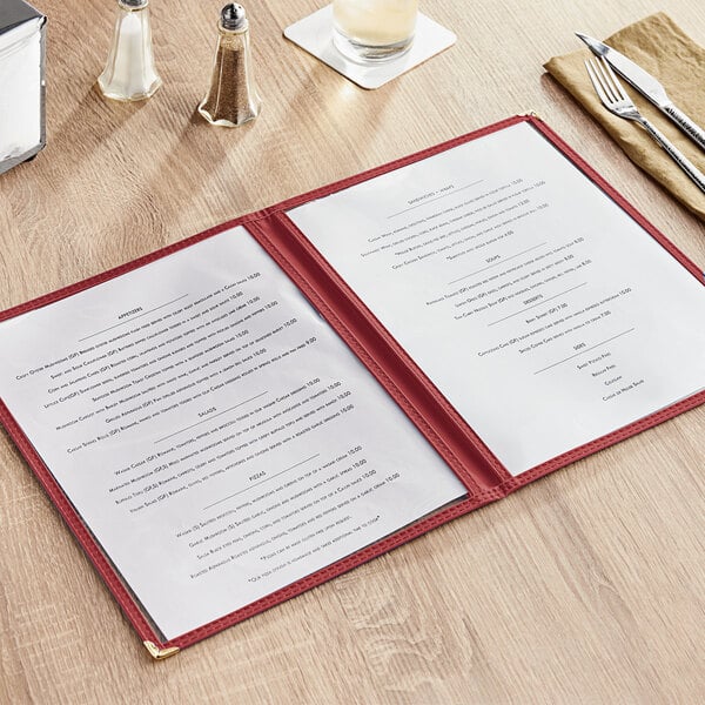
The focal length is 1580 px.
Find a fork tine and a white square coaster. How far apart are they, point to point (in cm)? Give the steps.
Fork tine: at (596, 82), depth ≈ 129.2 cm
White square coaster: at (370, 72), depth ≈ 129.3 cm
Difference in the image plane ≈ 18.5 cm
Depth difference = 129.3 − 129.2 = 0.1 cm
Straight-line distance = √(difference in the image plane² + depth difference²) = √(18.5² + 0.1²) = 18.5 cm
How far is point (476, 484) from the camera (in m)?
1.063
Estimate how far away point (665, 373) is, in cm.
112.5
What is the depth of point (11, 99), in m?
1.143
